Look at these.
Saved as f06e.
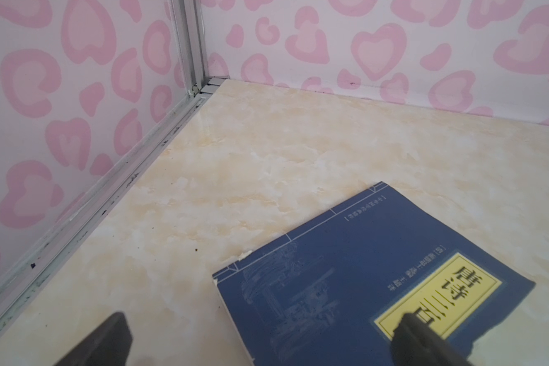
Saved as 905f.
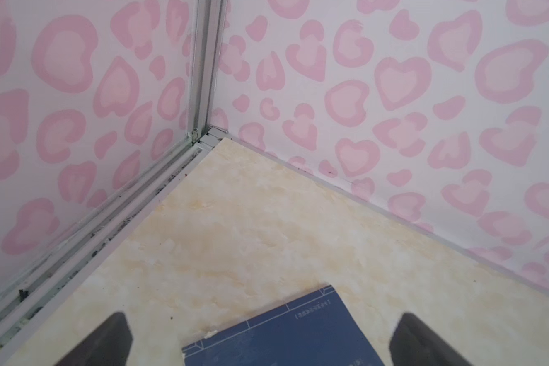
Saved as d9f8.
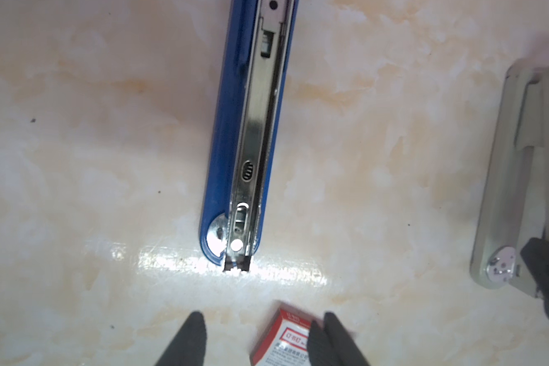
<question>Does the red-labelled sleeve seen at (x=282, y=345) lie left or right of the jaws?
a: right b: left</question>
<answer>a</answer>
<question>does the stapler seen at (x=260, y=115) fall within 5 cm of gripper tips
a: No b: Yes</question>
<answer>a</answer>
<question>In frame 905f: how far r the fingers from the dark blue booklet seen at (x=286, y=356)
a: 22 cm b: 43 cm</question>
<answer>a</answer>
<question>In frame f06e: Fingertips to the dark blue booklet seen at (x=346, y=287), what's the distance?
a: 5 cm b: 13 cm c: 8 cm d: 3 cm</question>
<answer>b</answer>
